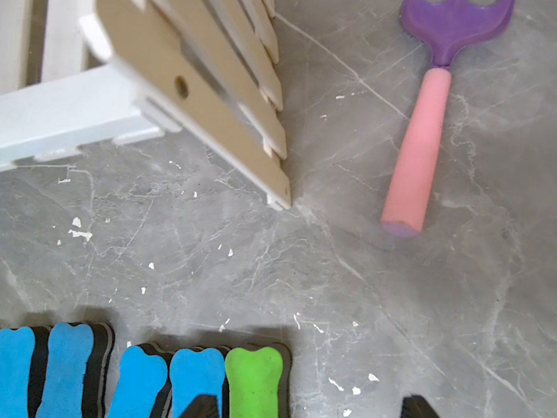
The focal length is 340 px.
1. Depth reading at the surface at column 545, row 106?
roughly 208 mm
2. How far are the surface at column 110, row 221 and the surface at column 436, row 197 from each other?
roughly 250 mm
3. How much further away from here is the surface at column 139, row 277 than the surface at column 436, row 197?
roughly 52 mm
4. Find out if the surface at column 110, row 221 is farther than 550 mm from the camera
nope
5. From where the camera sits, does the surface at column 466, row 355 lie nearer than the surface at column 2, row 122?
nope
